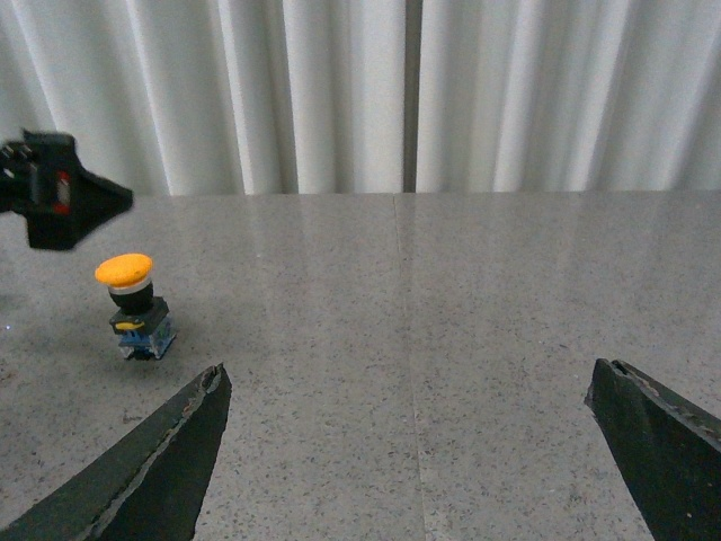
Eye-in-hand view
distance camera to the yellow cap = 31 centimetres
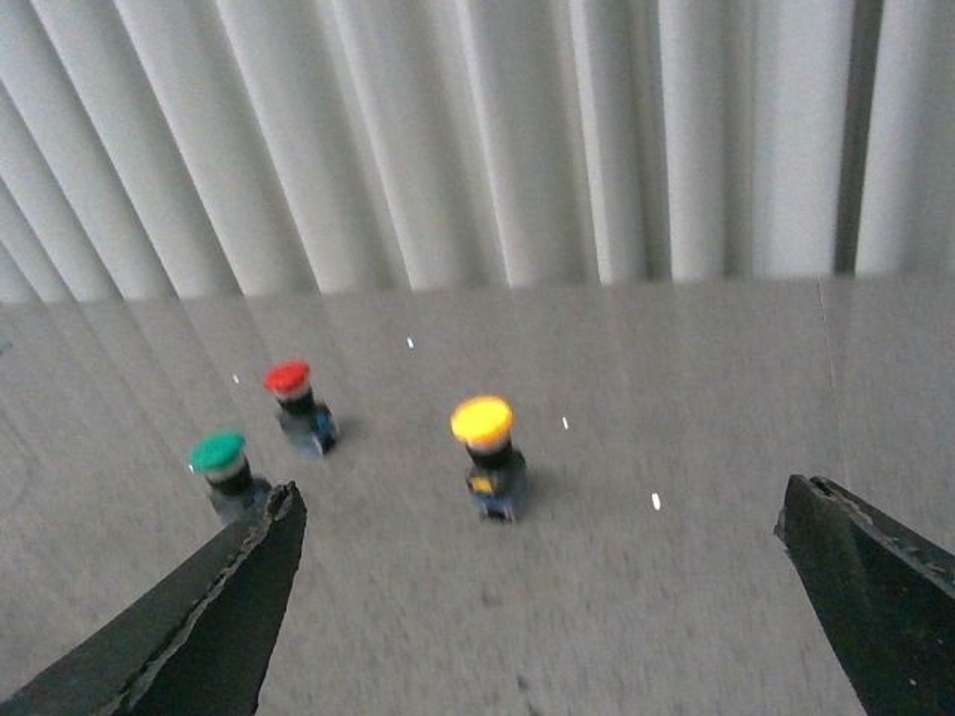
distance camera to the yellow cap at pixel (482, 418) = 36 centimetres
